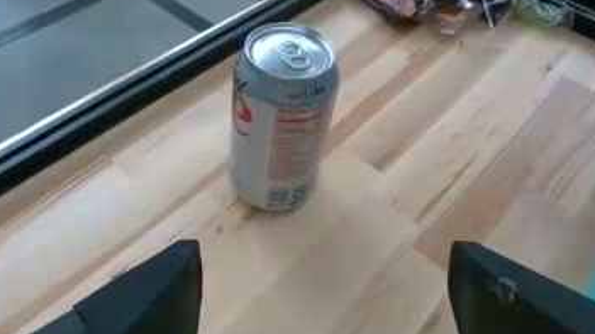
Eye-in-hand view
(1) How much space is there between your fingertips and the silver drink can @ 282,116?
1) 1 in
2) 9 in
3) 2 in
4) 4 in
Solution: 2) 9 in
